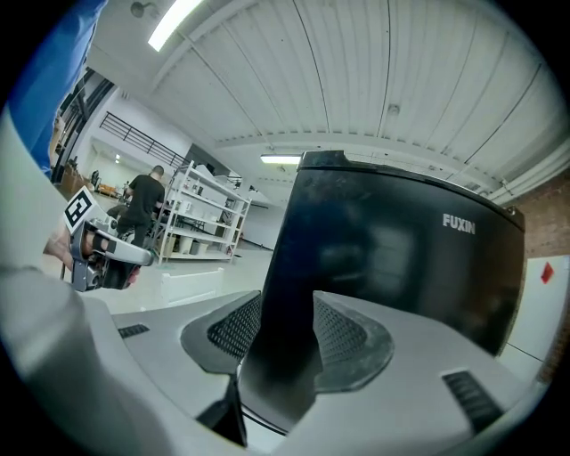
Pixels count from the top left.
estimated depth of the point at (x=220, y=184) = 2.8 m
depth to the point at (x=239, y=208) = 3.7 m
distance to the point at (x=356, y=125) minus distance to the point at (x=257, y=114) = -0.3 m
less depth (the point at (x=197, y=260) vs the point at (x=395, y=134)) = the point at (x=395, y=134)
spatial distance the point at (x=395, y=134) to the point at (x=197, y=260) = 4.4 m
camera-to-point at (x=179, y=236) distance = 2.2 m
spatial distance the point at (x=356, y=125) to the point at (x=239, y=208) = 3.4 m
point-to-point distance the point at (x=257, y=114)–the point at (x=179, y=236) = 2.6 m
